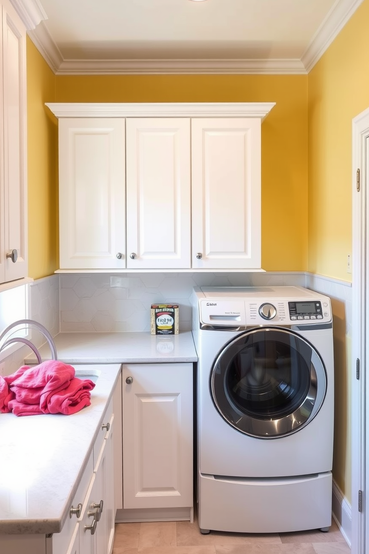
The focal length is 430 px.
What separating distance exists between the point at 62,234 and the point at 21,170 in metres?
1.04

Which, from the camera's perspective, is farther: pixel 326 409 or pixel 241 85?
pixel 241 85

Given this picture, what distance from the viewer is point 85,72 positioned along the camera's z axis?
268 centimetres

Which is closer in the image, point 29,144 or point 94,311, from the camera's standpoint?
point 29,144

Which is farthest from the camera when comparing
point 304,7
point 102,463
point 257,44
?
point 257,44

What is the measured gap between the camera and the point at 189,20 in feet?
7.07

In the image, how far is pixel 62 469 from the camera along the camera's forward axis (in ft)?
3.94

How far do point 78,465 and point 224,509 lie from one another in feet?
4.10

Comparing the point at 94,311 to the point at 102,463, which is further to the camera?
the point at 94,311

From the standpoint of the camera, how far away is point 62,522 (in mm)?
1011

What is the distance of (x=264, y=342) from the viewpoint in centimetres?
211

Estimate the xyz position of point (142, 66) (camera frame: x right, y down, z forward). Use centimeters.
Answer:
(-26, -131, 265)

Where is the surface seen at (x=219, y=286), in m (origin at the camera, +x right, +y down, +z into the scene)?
(0.23, 0.06, 2.79)

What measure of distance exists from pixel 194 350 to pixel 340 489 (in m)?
1.05

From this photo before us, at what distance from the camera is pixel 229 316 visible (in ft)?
6.90

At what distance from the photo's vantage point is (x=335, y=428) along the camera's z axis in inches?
92.2

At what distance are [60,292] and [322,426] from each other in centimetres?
174

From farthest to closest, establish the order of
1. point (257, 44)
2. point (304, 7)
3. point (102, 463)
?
point (257, 44)
point (304, 7)
point (102, 463)

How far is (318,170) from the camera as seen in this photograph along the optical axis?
2546mm

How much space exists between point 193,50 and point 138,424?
213cm

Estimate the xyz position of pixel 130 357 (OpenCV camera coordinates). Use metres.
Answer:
(-0.27, 0.41, 2.20)

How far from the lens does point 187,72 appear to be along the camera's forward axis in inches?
106

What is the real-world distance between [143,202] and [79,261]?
0.50m
